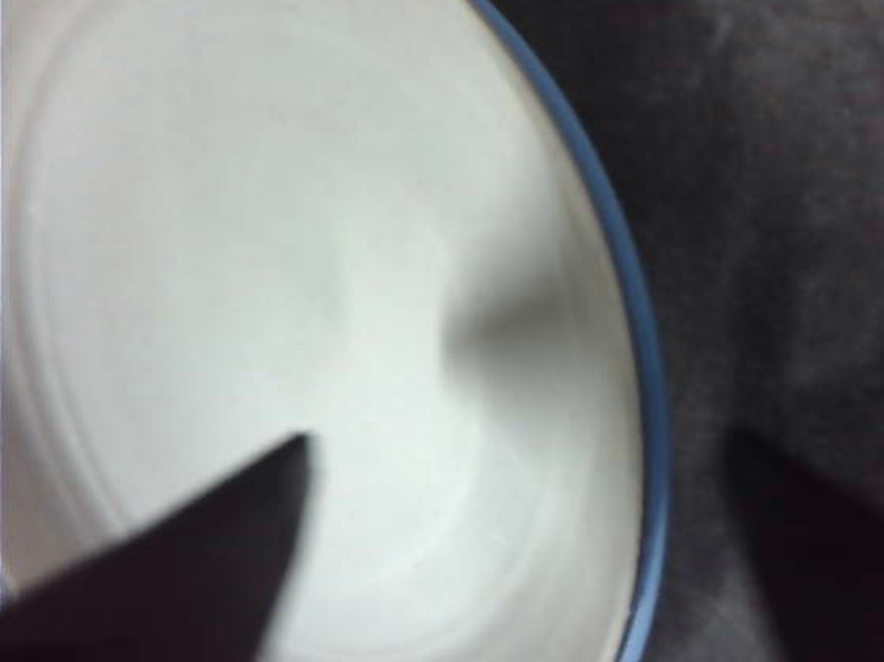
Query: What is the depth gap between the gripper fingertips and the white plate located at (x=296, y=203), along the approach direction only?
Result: around 0.056 meters
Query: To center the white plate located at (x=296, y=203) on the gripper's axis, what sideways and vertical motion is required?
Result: 0.052 meters to the left and 0.029 meters up
